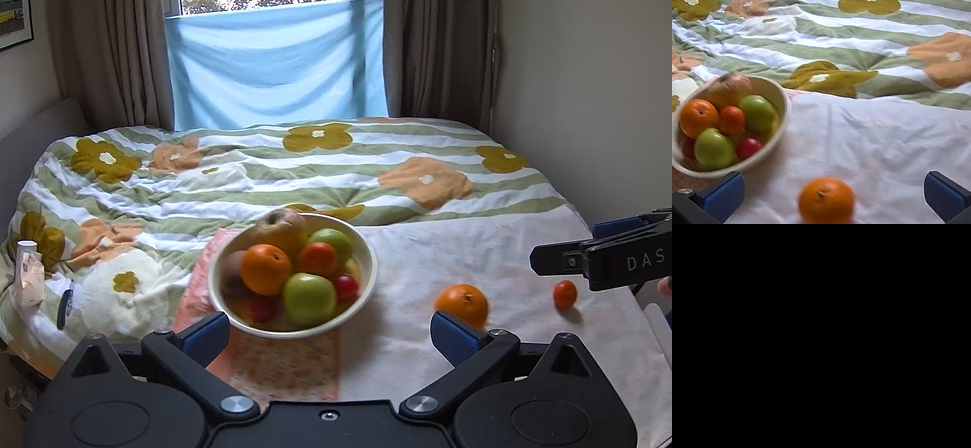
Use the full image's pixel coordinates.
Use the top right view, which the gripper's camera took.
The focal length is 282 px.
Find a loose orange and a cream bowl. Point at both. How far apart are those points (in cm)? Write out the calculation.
Loose orange: pixel (827, 204), depth ≈ 25.9 cm
Cream bowl: pixel (783, 117), depth ≈ 37.7 cm
Offset in the image plane ≈ 10.0 cm
Depth offset = 37.7 - 25.9 = 11.8 cm
Distance = sqrt(offset in the image plane^2 + depth offset^2) = sqrt(10.0^2 + 11.8^2) = 15.5 cm
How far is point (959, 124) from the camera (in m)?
0.367
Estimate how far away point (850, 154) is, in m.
0.354
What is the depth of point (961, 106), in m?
0.654
